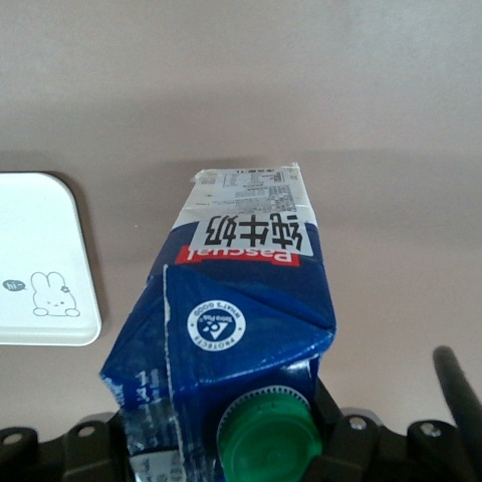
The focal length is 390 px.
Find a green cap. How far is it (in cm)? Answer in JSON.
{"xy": [268, 434], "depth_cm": 10.8}
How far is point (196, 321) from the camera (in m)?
0.120
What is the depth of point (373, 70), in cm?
34.9
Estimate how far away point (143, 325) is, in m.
0.119
